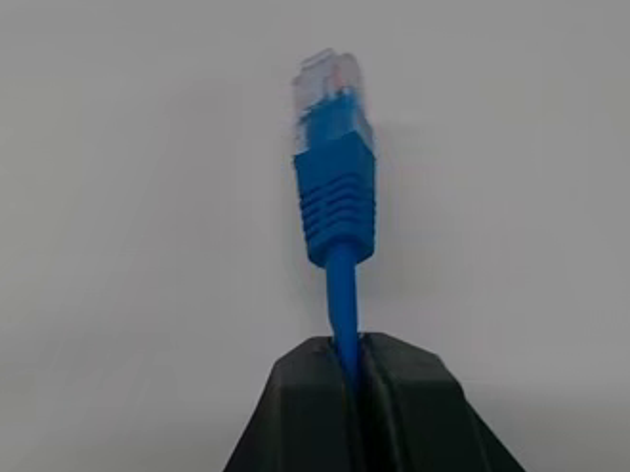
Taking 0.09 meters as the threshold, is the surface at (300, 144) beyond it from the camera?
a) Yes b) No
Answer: a
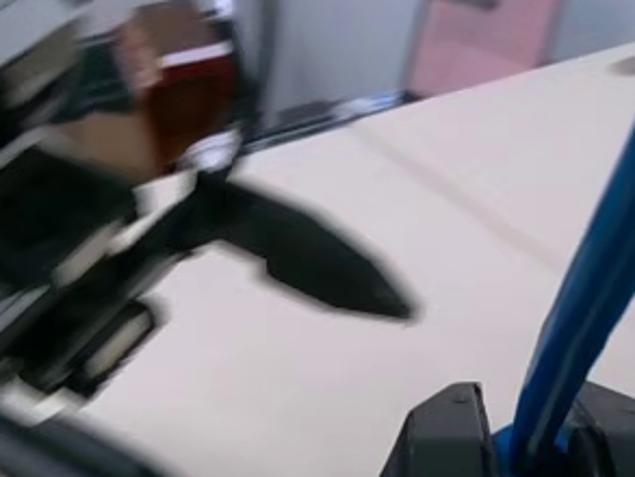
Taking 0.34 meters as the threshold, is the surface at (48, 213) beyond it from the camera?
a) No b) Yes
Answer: a
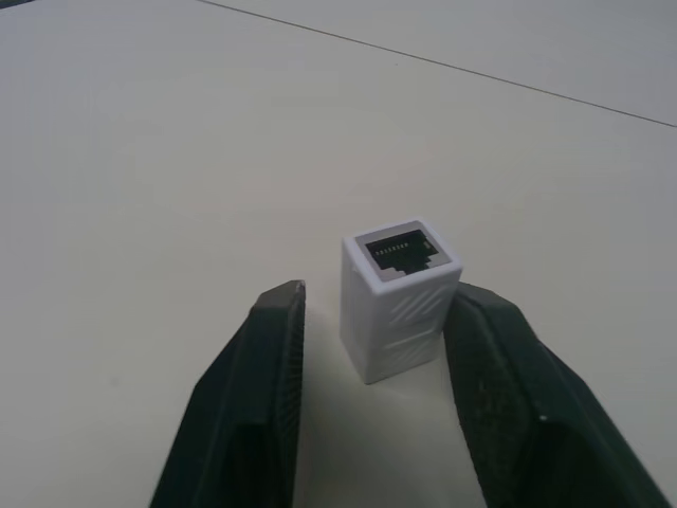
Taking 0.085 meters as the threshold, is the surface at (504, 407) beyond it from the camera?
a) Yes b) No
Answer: b
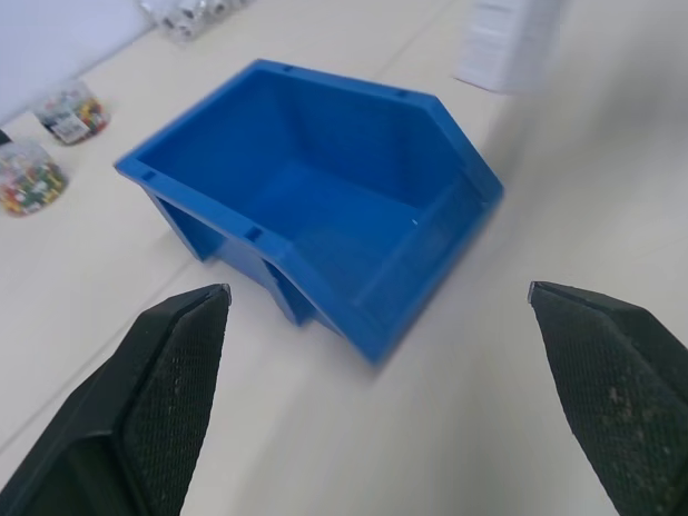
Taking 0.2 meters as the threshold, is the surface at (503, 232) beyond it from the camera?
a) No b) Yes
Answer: b
